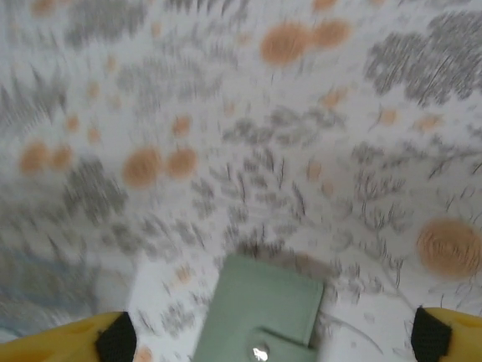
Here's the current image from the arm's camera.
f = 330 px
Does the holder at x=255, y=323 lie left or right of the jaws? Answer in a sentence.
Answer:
With respect to the fingers, the holder at x=255, y=323 is located on the left.
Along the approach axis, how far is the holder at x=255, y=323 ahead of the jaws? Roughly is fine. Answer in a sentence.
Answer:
The forward offset of the holder at x=255, y=323 from the gripper's fingertips along the gripper's axis is 4in.
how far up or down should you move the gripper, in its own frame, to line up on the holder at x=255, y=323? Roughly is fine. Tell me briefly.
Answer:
Shift 4in down.
